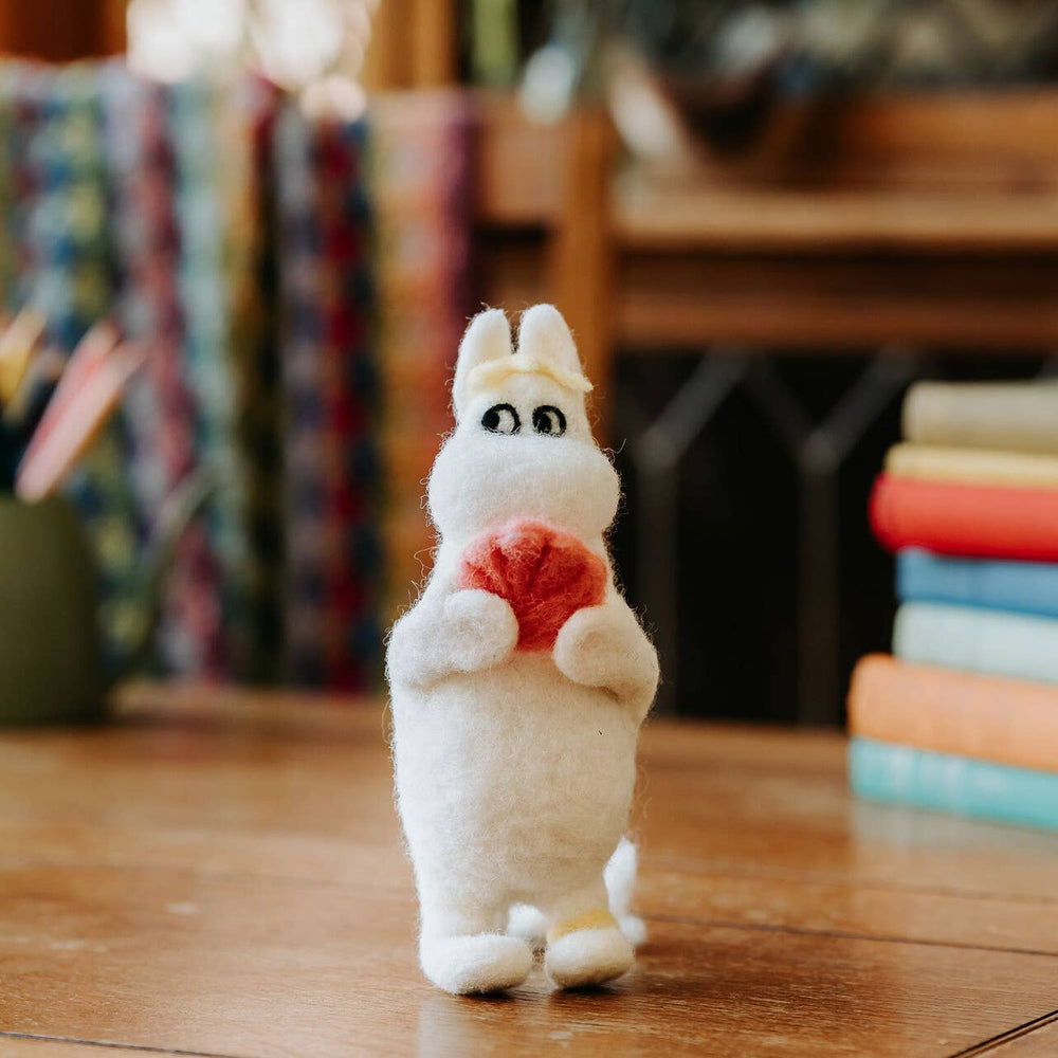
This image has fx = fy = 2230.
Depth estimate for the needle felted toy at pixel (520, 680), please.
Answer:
48.8 cm.
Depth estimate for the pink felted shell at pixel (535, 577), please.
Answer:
48.7 cm.
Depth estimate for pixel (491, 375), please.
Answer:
50.2 cm.
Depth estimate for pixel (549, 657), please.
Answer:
49.0 cm.
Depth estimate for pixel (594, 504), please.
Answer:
49.7 cm.
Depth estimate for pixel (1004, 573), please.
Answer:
73.0 cm.
